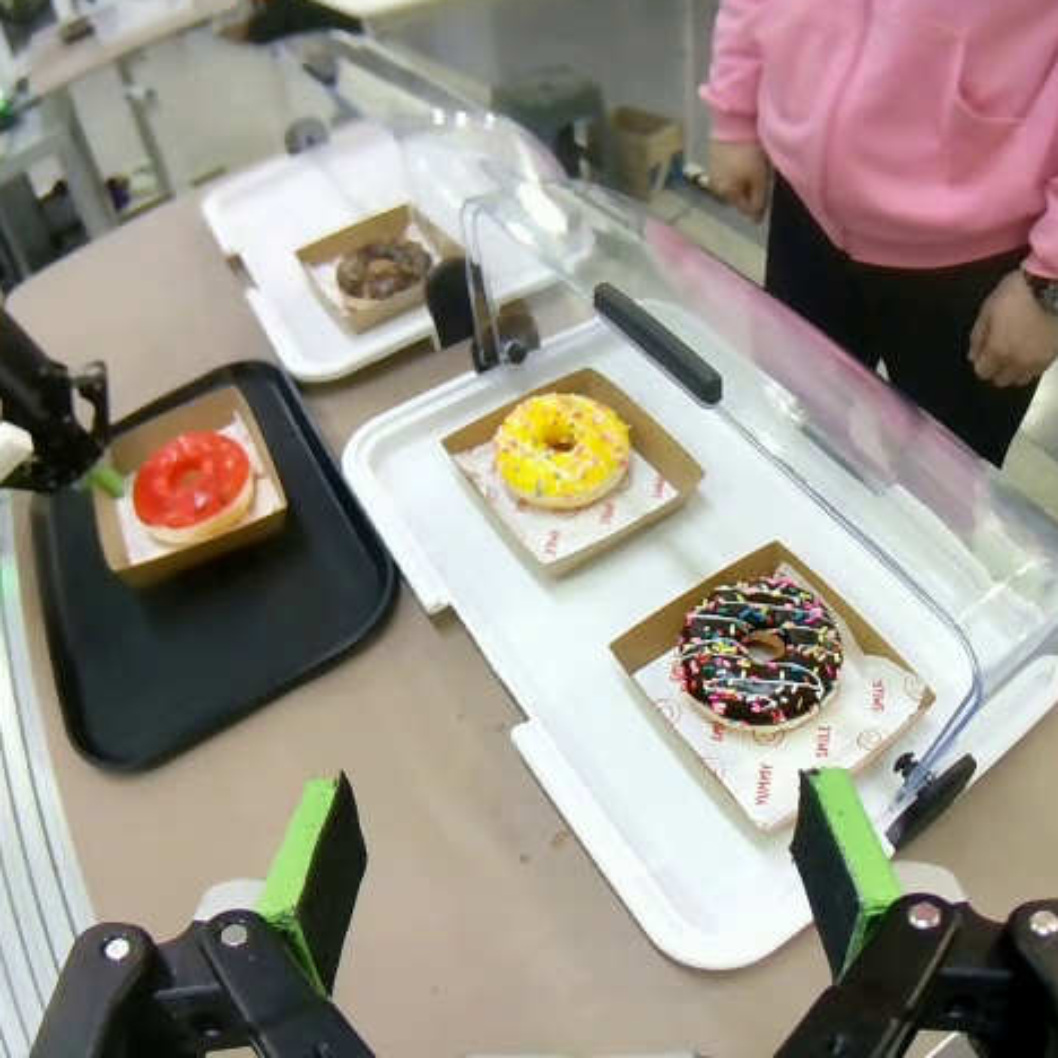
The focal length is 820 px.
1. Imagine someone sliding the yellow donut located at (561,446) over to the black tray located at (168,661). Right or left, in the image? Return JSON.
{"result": "left"}
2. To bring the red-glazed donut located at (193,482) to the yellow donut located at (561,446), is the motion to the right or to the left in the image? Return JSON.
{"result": "right"}
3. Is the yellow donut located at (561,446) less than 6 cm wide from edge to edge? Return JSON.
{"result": false}
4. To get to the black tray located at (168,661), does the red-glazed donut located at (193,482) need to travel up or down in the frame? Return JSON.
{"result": "down"}
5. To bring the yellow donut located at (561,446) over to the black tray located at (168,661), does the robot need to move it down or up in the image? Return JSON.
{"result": "down"}
